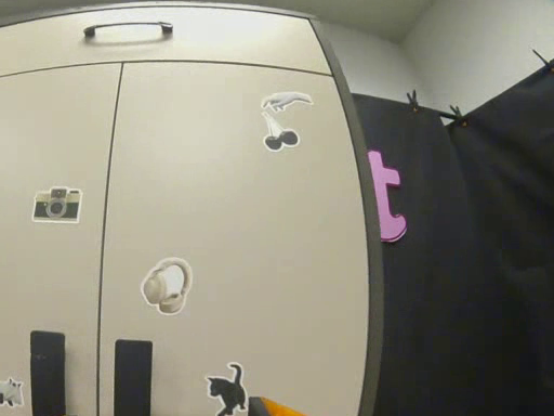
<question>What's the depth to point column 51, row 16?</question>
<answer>Approximately 38 centimetres</answer>
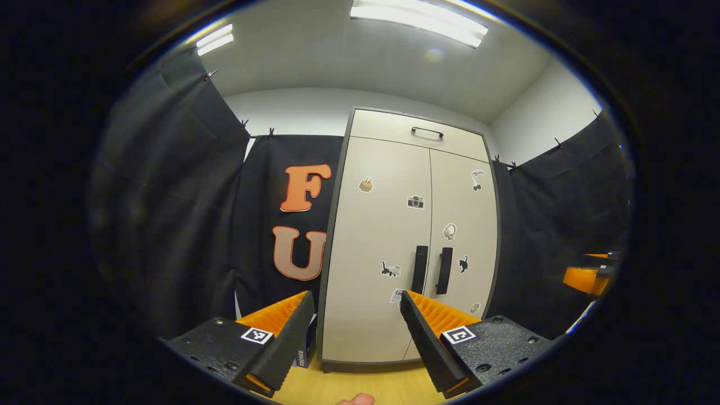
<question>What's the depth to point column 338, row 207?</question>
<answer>Approximately 45 centimetres</answer>
